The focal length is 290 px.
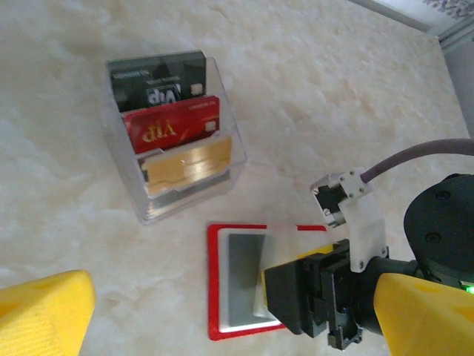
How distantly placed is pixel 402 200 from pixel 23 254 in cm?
48.8

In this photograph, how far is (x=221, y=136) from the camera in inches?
10.55

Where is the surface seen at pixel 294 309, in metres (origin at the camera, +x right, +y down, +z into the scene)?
(0.050, 0.103, 0.231)

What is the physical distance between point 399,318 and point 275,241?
235mm

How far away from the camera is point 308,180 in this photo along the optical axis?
372 mm

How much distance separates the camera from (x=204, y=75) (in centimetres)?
26.1

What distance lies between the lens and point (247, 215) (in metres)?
0.32

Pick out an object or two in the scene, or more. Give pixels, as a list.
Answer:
- clear stand [145, 210]

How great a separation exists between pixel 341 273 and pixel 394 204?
29.4 centimetres

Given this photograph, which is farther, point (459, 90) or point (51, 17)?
point (459, 90)

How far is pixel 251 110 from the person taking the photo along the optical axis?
0.36m

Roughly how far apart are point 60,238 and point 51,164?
0.06m

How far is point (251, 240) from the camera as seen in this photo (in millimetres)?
302

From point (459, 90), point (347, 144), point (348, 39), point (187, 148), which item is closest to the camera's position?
point (187, 148)

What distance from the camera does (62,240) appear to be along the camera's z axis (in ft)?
0.76

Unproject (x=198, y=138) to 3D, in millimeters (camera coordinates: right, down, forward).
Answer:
(-31, -39, 273)

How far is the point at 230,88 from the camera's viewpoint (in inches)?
13.79

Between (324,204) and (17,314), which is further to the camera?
(324,204)
